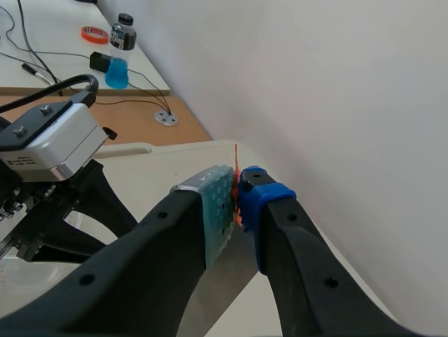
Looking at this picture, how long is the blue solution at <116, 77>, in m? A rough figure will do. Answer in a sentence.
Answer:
Measured end to end, the blue solution at <116, 77> is approximately 0.09 m.
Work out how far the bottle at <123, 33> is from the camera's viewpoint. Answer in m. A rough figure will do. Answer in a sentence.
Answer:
Looking through the camera, the bottle at <123, 33> is about 0.91 m away.
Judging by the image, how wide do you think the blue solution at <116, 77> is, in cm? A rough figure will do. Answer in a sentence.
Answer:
The blue solution at <116, 77> measures 6 cm across.
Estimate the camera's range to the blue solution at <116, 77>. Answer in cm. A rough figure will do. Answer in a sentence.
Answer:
The range from the camera to the blue solution at <116, 77> is 102 cm.
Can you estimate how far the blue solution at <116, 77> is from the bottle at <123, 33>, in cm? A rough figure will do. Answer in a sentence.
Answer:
The distance from the bottle at <123, 33> to the blue solution at <116, 77> is 16 cm.
